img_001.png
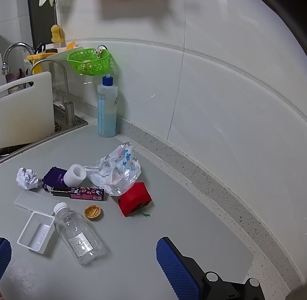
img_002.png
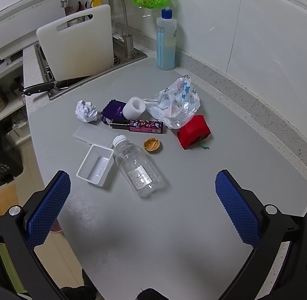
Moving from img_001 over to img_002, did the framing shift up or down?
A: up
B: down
B

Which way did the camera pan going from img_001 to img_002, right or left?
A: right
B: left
B

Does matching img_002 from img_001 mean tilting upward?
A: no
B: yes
A

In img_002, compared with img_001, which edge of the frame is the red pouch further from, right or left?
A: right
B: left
B

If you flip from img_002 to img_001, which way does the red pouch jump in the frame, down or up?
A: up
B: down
B

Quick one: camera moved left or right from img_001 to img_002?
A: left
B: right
A

